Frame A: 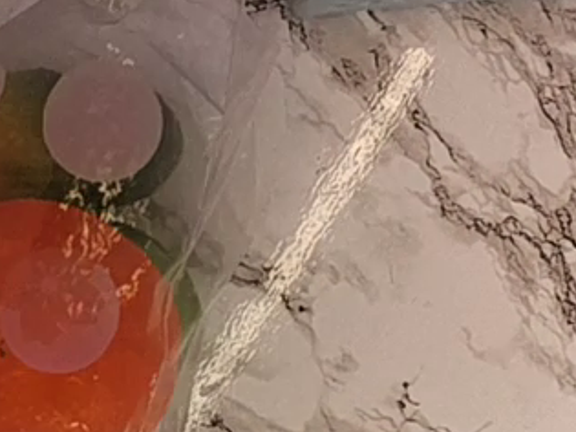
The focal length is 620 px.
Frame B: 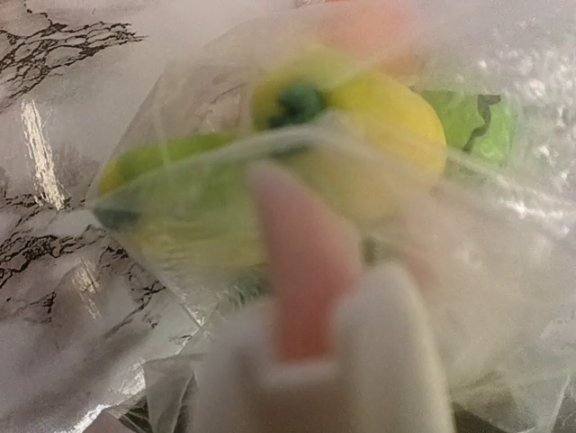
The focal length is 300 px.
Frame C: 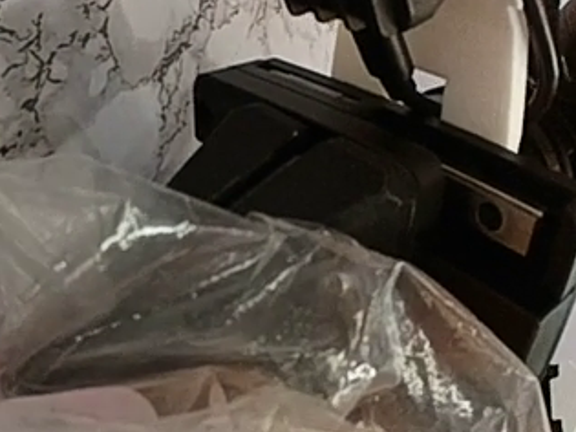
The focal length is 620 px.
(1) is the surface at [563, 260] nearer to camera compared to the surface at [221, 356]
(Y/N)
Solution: N
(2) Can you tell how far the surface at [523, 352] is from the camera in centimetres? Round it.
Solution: approximately 11 cm
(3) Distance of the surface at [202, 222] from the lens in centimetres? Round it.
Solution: approximately 10 cm
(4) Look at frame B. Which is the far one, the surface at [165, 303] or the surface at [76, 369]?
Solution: the surface at [165, 303]
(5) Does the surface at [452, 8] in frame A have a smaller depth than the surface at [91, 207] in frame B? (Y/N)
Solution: N
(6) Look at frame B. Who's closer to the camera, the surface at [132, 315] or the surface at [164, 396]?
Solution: the surface at [164, 396]
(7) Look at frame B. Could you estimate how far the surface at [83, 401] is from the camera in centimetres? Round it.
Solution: approximately 8 cm
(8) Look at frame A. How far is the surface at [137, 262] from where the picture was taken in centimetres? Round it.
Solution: approximately 14 cm
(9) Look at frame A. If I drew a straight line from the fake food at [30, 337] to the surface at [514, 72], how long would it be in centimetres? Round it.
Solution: approximately 25 cm
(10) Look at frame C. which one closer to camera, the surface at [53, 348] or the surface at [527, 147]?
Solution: the surface at [53, 348]
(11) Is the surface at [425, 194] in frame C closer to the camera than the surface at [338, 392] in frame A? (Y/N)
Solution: Y
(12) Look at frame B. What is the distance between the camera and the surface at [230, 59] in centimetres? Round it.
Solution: approximately 14 cm
